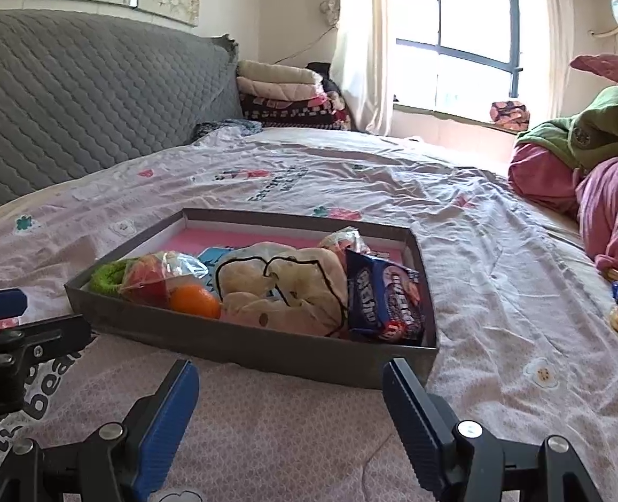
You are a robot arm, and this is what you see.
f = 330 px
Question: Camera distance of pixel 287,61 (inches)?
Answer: 99.5 inches

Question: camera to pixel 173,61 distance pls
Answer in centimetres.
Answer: 117.0 centimetres

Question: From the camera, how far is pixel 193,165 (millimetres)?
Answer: 729 millimetres

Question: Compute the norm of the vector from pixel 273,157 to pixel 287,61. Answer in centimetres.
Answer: 218.1 centimetres

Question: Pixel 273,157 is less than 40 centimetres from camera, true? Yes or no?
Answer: No

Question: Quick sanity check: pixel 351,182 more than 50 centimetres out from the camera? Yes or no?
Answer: Yes

